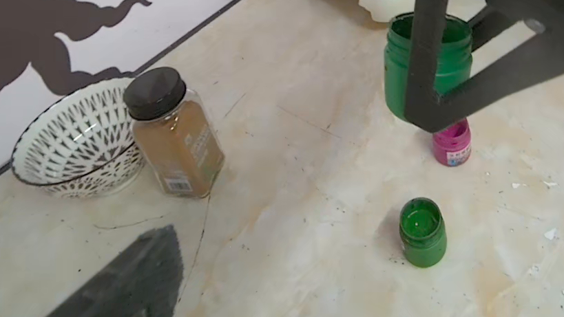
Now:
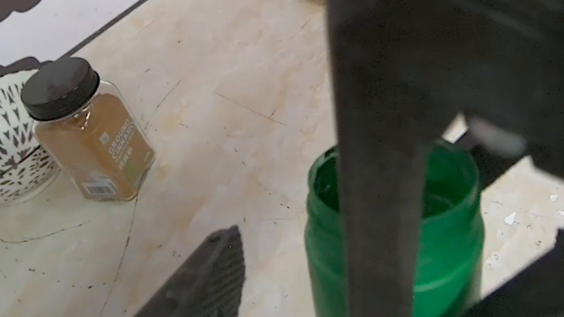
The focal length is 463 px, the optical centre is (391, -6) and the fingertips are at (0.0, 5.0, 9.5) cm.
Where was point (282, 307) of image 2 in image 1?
[340, 300]
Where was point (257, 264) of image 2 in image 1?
[315, 261]
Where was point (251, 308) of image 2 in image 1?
[310, 300]
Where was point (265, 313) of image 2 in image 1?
[323, 305]
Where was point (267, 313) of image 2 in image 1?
[325, 305]
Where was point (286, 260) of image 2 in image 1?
[343, 259]
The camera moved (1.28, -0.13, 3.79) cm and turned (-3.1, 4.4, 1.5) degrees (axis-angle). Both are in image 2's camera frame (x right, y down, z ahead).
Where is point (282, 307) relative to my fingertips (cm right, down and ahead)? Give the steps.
In image 1: (340, 300)
Lens distortion: small
With the camera's turn undone = (340, 300) rotated by (3.1, -4.4, -1.5) degrees = (314, 270)
Parallax in y = 270 - 307 = -37 px
Pixels from centre = 270 - (-6) = 276 px
Depth = (focal length * move down - pixels from centre * move ahead) / parallax = (463 * (-0.13) - 276 * 3.79) / (-37) = (-60.19 - 1046.04) / (-37) = -1106.23 / (-37) = 29.9 cm
Right of the camera ≈ -7.1 cm
Down from the camera ≈ 19.0 cm
From the fingertips = (right, down, depth) - fingertips = (-7.1, 19.0, 29.9) - (0.0, 5.0, 9.5) = (-7.1, 14.0, 20.4) cm
Would the fingertips close on that exact spot? no
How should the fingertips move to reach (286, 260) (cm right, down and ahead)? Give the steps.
In image 1: (343, 259)
Lens distortion: small
With the camera's turn undone = (343, 259) rotated by (3.1, -4.4, -1.5) degrees = (315, 231)
Parallax in x = 315 - 286 = 29 px
Pixels from centre = 315 - 391 = -76 px
Depth = (focal length * move right - pixels from centre * move ahead) / parallax = (463 * 1.28 - (-76) * 3.79) / 29 = (592.64 - (-288.04)) / 29 = 880.68 / 29 = 30.4 cm
Right of the camera ≈ -7.0 cm
Down from the camera ≈ 16.5 cm
From the fingertips = (right, down, depth) - fingertips = (-7.0, 16.5, 30.4) - (0.0, 5.0, 9.5) = (-7.0, 11.5, 20.9) cm
Would the fingertips close on that exact spot? no
